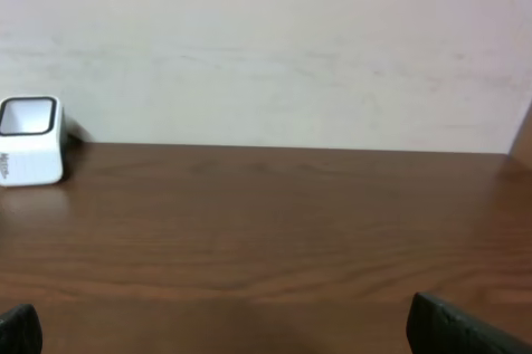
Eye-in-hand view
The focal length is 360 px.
forward distance from the fingertips along the gripper's pointing direction to the scanner (centimetres):
37
